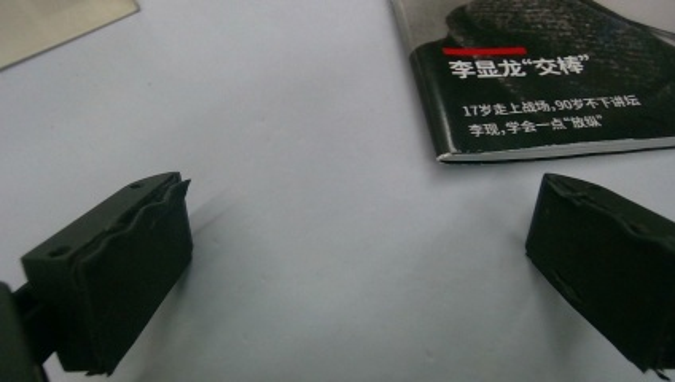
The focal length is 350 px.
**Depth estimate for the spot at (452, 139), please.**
around 4.0 in

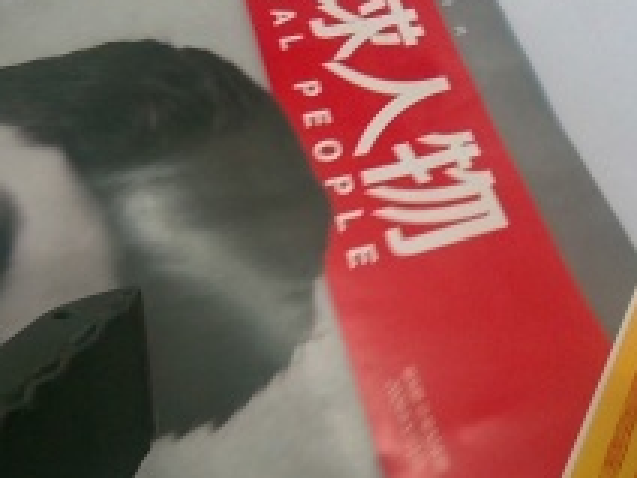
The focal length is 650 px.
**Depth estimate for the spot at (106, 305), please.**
around 3.4 in

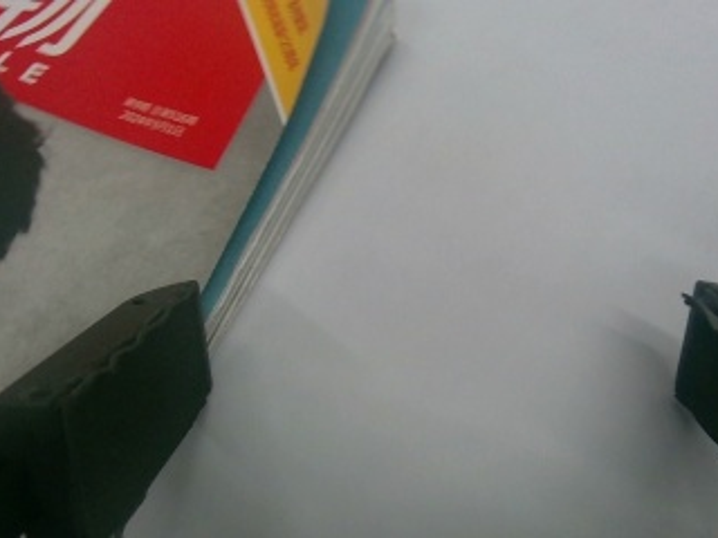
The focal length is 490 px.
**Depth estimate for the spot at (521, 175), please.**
around 4.5 in

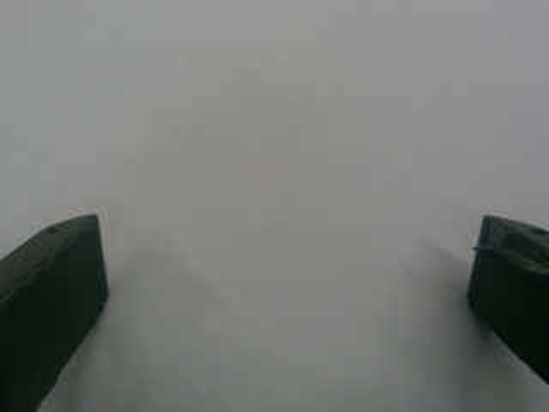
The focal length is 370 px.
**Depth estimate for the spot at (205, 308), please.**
around 3.7 in

